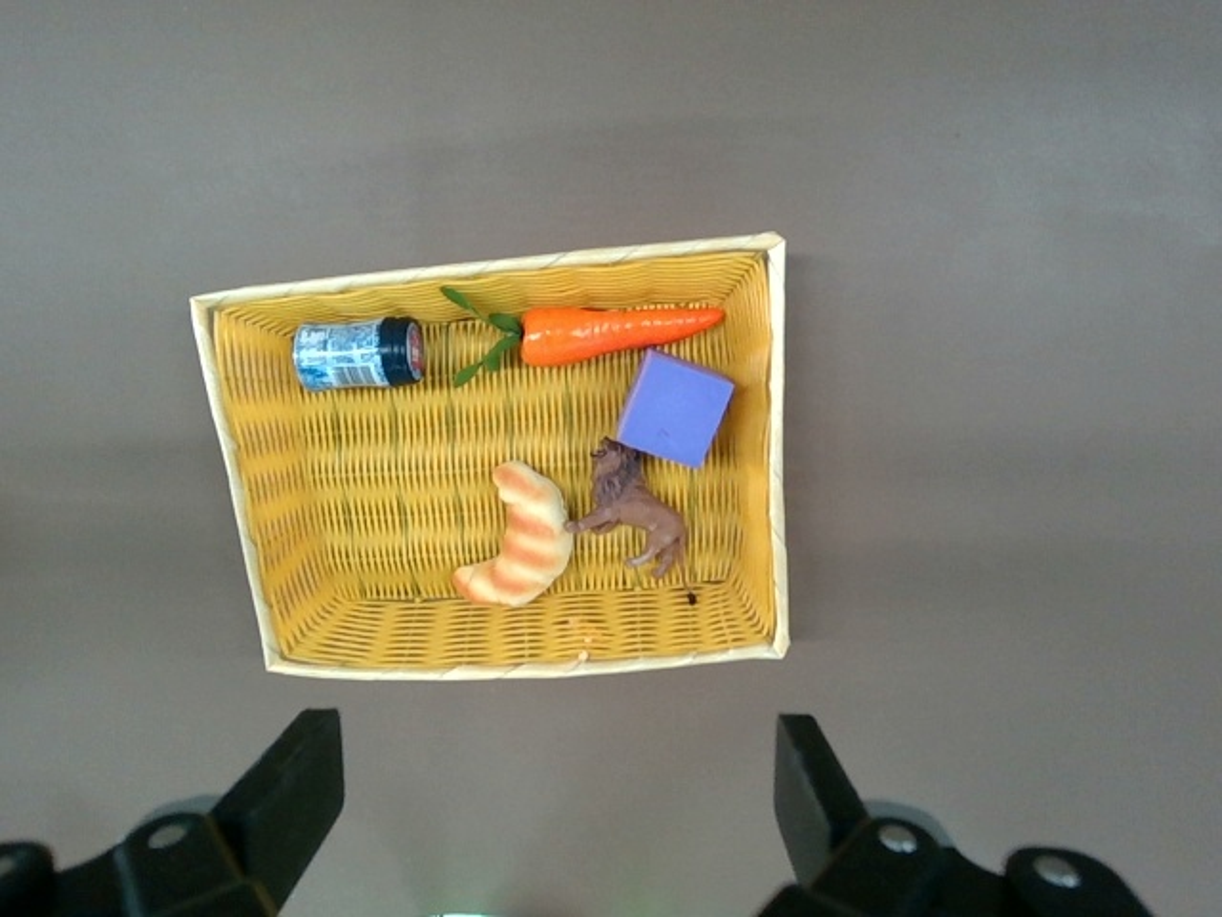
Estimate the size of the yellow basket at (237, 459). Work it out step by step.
Actual size ≈ 38.1 cm
Opposite edges: (234, 498), (781, 445)
Apparent size = √((781 - 234)² + (498 - 445)²) = 550 px
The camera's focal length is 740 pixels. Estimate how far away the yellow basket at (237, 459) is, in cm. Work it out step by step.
Distance from the camera = focal length × actual size / apparent size = 740 × 38.1 / 550 = 51.3 cm
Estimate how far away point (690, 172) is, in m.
0.515
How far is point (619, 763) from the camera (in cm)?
61.6
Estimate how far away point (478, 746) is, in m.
0.619
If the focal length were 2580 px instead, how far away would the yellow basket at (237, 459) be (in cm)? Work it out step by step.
Distance from the camera = focal length × actual size / apparent size = 2580 × 38.1 / 550 = 178.7 cm
